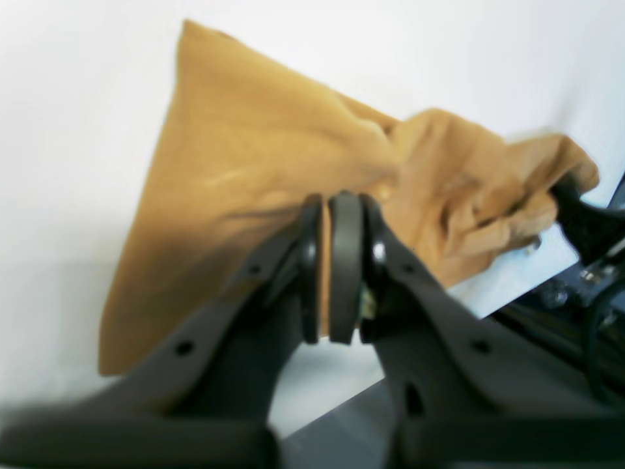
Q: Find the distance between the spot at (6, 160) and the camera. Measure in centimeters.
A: 11.6
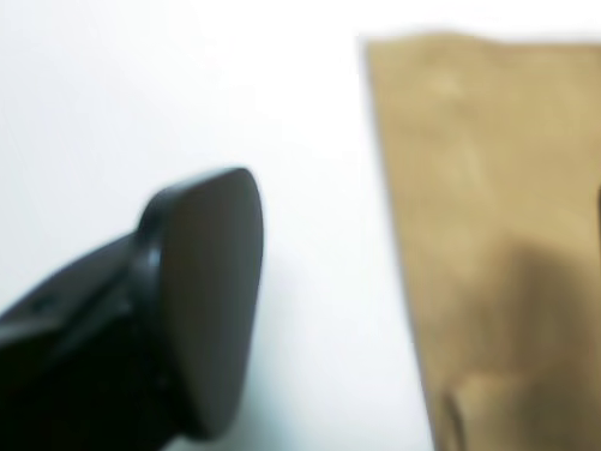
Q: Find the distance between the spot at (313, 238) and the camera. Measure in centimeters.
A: 17.7
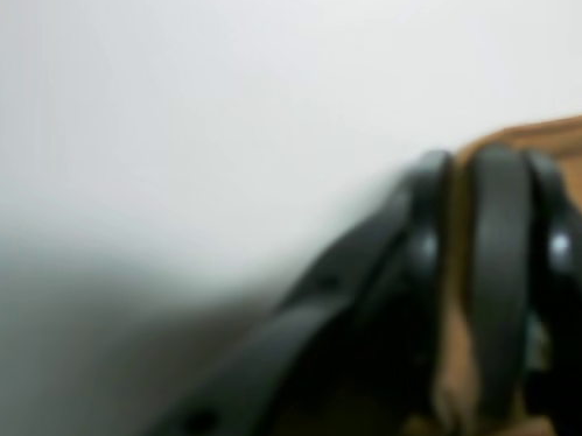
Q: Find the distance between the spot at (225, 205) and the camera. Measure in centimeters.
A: 12.3
